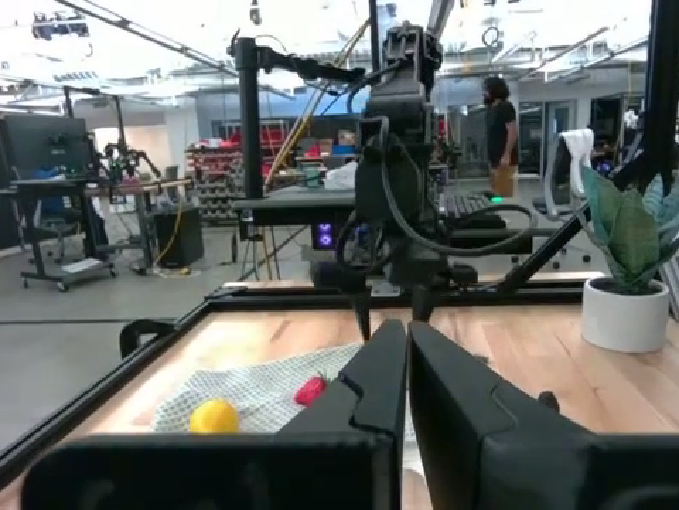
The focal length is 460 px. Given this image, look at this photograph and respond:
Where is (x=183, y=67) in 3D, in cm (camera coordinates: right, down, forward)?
(-160.5, -193.4, 481.1)

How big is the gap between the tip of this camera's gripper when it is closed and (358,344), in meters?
0.530

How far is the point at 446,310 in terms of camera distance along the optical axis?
2.462 feet

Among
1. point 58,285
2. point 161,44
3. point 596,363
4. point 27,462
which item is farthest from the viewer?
point 161,44

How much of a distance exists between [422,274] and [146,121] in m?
5.288

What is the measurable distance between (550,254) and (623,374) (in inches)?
9.83

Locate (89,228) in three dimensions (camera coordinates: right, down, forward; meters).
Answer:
(-2.190, -0.229, 4.130)

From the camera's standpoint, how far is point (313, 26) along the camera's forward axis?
166.28 inches

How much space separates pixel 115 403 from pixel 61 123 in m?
4.342

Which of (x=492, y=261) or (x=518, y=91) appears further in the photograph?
(x=518, y=91)

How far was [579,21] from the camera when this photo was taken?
4166mm

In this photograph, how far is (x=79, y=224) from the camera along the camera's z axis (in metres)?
4.122

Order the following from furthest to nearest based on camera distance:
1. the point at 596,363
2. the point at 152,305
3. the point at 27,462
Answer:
the point at 152,305
the point at 596,363
the point at 27,462

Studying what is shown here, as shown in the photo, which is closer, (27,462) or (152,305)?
(27,462)

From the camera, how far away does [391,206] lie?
42.0 cm

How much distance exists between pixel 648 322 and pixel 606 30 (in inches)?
184.93

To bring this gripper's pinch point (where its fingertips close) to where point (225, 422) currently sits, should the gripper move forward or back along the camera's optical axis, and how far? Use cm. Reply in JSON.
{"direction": "forward", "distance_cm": 30.3}

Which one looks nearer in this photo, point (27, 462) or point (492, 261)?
point (27, 462)

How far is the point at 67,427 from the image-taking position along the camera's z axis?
47.6 cm

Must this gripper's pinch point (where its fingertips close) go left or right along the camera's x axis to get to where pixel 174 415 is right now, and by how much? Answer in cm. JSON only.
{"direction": "left", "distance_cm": 17.4}

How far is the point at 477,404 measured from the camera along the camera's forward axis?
64mm

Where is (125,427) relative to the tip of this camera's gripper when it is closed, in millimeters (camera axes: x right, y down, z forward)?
(-237, 158, 373)

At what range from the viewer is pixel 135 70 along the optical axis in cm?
483.4

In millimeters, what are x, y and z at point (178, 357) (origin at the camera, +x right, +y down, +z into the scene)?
(-221, 142, 643)

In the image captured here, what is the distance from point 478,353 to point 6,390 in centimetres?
246.1

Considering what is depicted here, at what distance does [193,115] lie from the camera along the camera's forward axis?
4.992 metres

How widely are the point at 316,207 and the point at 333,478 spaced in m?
1.149
